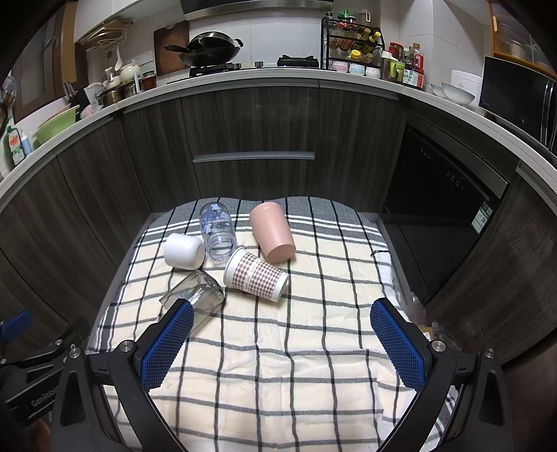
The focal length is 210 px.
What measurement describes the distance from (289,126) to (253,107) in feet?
0.59

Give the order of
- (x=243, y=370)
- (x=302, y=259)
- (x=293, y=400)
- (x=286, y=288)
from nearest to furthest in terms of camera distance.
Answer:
(x=293, y=400), (x=243, y=370), (x=286, y=288), (x=302, y=259)

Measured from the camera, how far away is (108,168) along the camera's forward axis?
740mm

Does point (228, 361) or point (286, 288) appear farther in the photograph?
point (286, 288)

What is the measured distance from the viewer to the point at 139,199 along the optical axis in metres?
1.04

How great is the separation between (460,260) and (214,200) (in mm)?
759

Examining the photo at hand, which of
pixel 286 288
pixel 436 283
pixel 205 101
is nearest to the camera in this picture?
pixel 286 288

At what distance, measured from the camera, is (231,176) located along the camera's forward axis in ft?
3.35

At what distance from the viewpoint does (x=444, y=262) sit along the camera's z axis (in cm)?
56.7

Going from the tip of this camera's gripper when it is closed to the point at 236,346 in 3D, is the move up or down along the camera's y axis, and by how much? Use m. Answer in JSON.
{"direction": "down", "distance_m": 0.132}

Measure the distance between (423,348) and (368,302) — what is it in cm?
31.3

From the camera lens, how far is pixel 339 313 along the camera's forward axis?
1.112 ft

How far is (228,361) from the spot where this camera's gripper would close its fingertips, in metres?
0.23

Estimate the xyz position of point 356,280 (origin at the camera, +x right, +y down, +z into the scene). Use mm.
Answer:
(142, 80, 385)

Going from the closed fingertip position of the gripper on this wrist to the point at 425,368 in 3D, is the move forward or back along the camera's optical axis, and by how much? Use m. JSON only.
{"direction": "back", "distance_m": 0.075}

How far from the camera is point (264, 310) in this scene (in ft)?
1.14

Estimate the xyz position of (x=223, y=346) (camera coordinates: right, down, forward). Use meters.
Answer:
(-0.091, 0.169, 0.297)

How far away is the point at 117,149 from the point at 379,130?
128.7 centimetres

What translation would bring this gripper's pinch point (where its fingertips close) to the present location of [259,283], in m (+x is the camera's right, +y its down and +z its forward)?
(-0.036, 0.033, 0.200)

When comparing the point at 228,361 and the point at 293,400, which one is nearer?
the point at 293,400

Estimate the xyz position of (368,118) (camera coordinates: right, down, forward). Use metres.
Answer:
(0.385, -0.532, 0.787)

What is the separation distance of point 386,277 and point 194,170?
0.99 meters

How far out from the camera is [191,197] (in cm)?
110.9

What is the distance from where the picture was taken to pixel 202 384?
24.8 cm

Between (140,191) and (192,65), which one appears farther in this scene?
(140,191)

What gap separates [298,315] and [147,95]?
3.474 feet

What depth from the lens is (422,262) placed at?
709 millimetres
